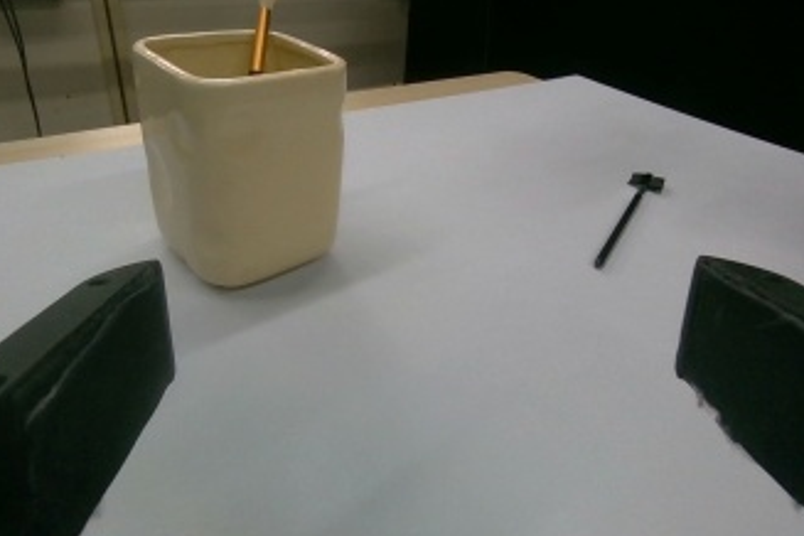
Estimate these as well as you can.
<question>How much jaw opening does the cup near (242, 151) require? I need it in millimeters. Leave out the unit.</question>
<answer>96</answer>
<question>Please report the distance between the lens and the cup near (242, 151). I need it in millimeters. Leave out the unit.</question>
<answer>231</answer>
